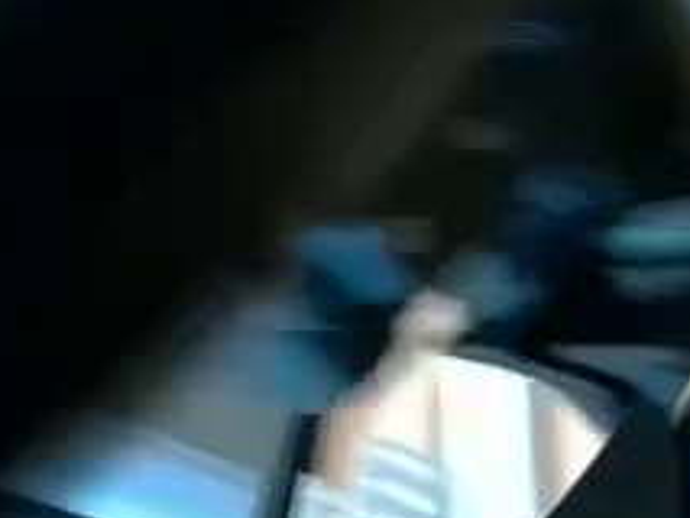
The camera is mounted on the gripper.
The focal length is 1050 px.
The depth of the point at x=678, y=192 is one hundred seventy-five millimetres.
The depth of the point at x=419, y=289 is one hundred fifty-three millimetres.
The depth of the point at x=357, y=302 is one hundred forty-seven millimetres.
The depth of the point at x=630, y=72 is one hundred seventy-three millimetres.
The depth of the point at x=471, y=393 is four hundred fifty-eight millimetres.
The depth of the point at x=153, y=490 is one thousand nine hundred one millimetres.
Relative to the camera, the point at x=678, y=50 sits at a depth of one hundred seventy-eight millimetres.
